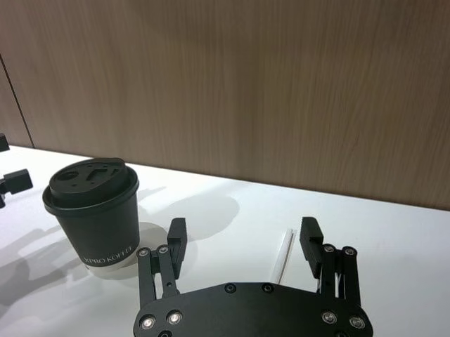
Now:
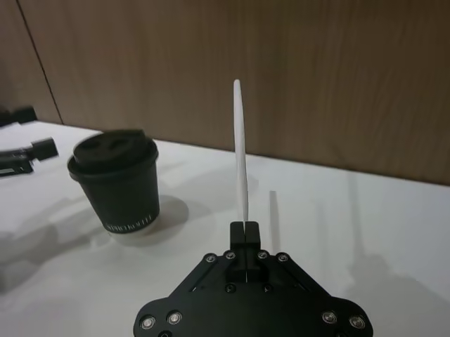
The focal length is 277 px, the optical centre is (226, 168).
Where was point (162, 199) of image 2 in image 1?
[141, 228]
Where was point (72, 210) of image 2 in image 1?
[46, 242]
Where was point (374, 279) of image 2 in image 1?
hidden
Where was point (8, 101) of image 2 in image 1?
out of view
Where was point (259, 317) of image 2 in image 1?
on the gripper
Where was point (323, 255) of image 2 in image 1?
hidden
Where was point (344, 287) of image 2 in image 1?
out of view
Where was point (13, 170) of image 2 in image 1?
out of view
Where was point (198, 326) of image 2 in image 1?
on the gripper
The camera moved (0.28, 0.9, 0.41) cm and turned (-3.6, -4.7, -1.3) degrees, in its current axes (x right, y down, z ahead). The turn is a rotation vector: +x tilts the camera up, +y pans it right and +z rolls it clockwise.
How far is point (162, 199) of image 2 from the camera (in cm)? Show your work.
In image 1: (141, 228)
Lens distortion: small
Corrected for the turn = (141, 228) rotated by (3.6, 4.7, 1.3) degrees = (165, 207)
Disparity in y = 207 − 199 = 8 px, too small to triangulate
Depth ≈ 32.0 cm
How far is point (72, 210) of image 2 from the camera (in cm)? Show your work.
In image 1: (46, 242)
Lens distortion: small
Corrected for the turn = (46, 242) rotated by (3.6, 4.7, 1.3) degrees = (78, 217)
Disparity in y = 217 − 210 = 7 px, too small to triangulate
Depth ≈ 31.1 cm
